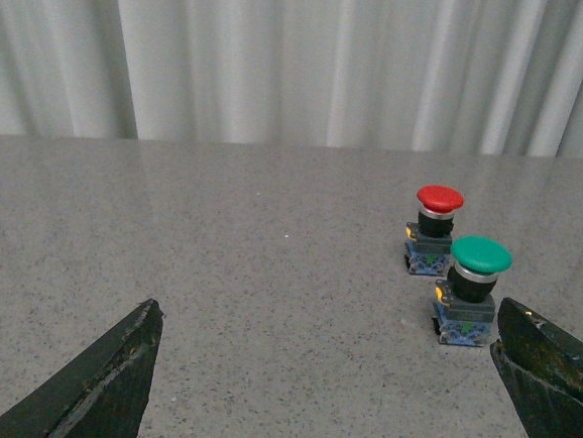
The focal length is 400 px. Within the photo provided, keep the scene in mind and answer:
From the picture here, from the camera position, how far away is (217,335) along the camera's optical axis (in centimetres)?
29.6

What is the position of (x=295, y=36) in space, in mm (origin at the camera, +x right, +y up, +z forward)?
(5, 277, 613)

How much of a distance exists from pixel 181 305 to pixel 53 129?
53.4cm

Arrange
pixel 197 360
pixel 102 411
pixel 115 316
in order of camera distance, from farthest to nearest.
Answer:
1. pixel 115 316
2. pixel 197 360
3. pixel 102 411

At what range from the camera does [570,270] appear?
0.385 metres

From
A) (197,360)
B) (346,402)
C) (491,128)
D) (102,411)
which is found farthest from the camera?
(491,128)

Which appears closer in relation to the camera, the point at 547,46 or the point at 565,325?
the point at 565,325

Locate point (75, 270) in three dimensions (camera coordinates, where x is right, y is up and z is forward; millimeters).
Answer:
(-194, -47, 357)

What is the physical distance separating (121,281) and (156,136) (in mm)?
389

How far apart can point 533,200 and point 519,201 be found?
0.066 feet

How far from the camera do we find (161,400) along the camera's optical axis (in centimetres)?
24.7

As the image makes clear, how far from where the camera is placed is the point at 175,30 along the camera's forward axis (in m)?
0.604

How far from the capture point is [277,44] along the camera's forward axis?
2.015 ft

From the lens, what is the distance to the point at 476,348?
29.4 cm

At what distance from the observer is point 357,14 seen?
1.861ft

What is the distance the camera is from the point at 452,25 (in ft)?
1.878

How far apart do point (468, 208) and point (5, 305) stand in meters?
0.484

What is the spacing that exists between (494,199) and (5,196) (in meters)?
0.608

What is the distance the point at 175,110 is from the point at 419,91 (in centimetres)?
39.5

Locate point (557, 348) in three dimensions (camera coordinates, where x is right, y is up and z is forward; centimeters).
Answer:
(5.2, -2.6, 7.9)

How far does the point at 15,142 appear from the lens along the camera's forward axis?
2.093 feet

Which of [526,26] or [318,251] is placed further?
[526,26]

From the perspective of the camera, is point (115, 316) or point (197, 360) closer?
point (197, 360)
